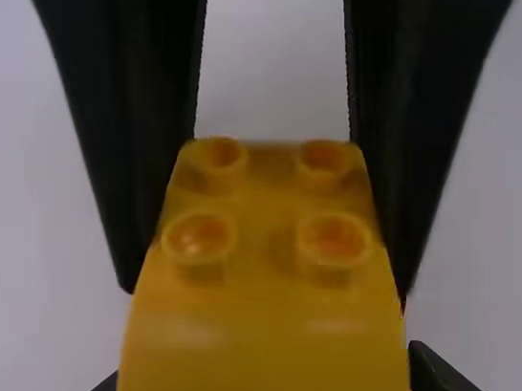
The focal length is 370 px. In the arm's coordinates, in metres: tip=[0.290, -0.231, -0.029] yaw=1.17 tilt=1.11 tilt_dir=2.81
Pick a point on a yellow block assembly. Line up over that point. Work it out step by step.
Yellow block assembly: at (273, 371)
Going straight down, the gripper lands at: (278, 365)
Gap right in the picture: about 0.005 m
Gap up in the picture: about -0.014 m
Picture right, in the arm's axes = (cos(yaw), sin(yaw)) = (cos(1.17), sin(1.17)) = (0.390, 0.921)
Picture up, in the arm's axes = (-sin(yaw), cos(yaw)) = (-0.921, 0.390)
Move = gap right * picture right + gap up * picture up = 0.005 * (0.390, 0.921) + (-0.014) * (-0.921, 0.390) = (0.015, -0.001) m
Goal = tip + move = (0.290, -0.231) + (0.015, -0.001) = (0.305, -0.232) m
Distance to move = sqrt(0.015^2 + (-0.001)^2) = 0.015 m
Lined up already (within 0.02 m)? 0.015 < 0.02, so yes
